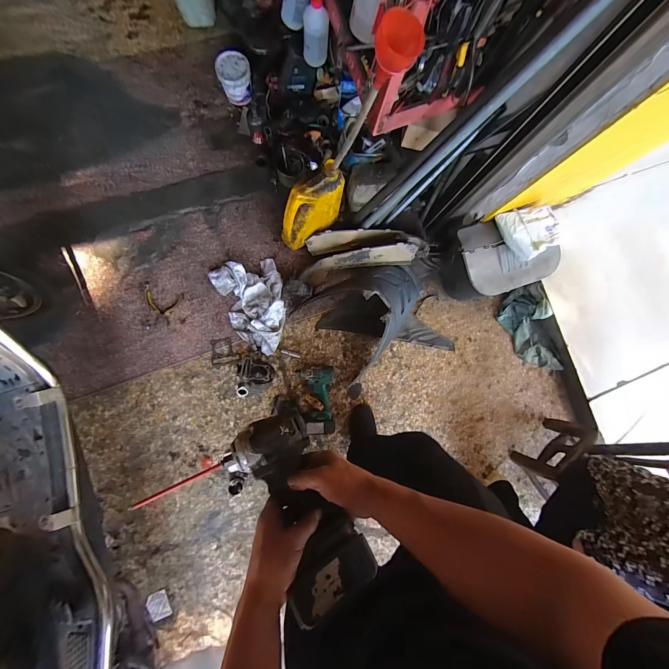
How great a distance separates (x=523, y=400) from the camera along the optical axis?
1.171m

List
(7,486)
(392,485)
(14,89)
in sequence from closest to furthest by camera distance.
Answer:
(392,485) → (7,486) → (14,89)

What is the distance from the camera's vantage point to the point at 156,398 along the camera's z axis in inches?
40.22

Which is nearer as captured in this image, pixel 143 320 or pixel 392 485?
pixel 392 485

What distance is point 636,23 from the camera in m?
0.449

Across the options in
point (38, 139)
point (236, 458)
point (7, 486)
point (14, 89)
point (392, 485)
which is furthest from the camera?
point (38, 139)

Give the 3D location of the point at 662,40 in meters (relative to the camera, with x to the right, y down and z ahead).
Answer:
(0.538, -0.481, 0.479)

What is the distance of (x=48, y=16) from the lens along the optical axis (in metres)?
1.072

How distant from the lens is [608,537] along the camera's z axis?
0.641 metres

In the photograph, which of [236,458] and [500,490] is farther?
[500,490]

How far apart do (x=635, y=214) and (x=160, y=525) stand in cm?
219.8

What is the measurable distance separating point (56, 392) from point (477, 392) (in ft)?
4.369

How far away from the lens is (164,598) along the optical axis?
98.3 centimetres

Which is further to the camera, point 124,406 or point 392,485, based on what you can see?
point 124,406

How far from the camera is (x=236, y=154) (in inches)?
43.07

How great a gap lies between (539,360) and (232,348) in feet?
3.938

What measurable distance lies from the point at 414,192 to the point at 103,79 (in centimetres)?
119.0

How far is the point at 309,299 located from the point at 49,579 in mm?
970

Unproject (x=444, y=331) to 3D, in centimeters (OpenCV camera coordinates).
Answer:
(43.6, -1.1, 115.8)

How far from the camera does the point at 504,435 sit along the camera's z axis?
3.780 ft

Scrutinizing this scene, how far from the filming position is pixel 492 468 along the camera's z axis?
1.132 metres

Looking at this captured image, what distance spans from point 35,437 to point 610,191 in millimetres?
2106

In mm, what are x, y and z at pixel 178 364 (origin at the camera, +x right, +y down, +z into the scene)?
(-555, 107, 1041)
